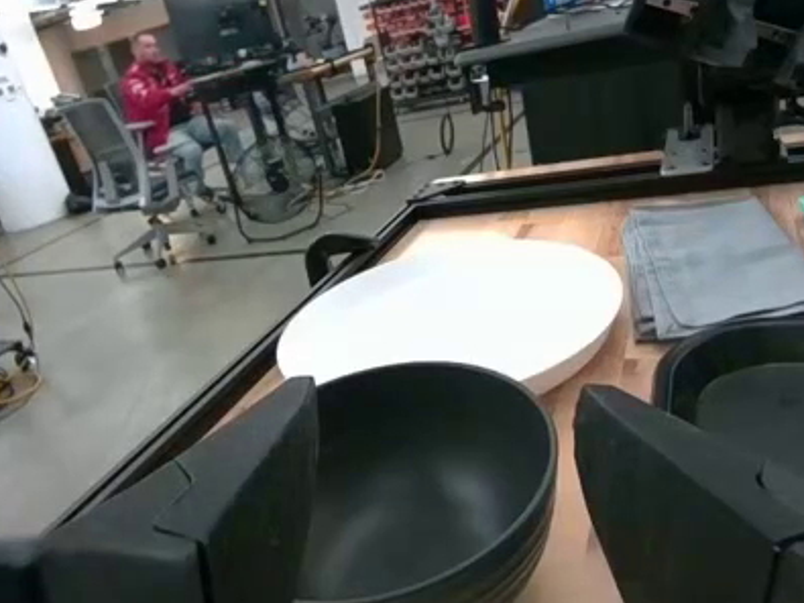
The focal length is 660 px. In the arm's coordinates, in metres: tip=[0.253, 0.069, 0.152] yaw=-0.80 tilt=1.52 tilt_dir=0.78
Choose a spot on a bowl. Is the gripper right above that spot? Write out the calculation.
Bowl: pixel (422, 479)
Where the gripper would land: below the image
Gap right in the image ≈ -0.029 m
Gap up in the image ≈ 0.163 m
Image right, in the arm's axes = (cos(yaw), sin(yaw)) = (cos(-0.80), sin(-0.80)) = (0.697, -0.717)
Image up, in the arm's axes = (-sin(yaw), cos(yaw)) = (0.717, 0.697)
Move = gap right · image right + gap up · image up = -0.029 · (0.697, -0.717) + 0.163 · (0.717, 0.697) = (0.097, 0.134) m
New position = tip + move = (0.253, 0.069) + (0.097, 0.134) = (0.350, 0.203) m
Distance to move = √(0.097² + 0.134²) = 0.165 m
Lined up (within 0.02 m)? 0.165 ≥ 0.02, so no
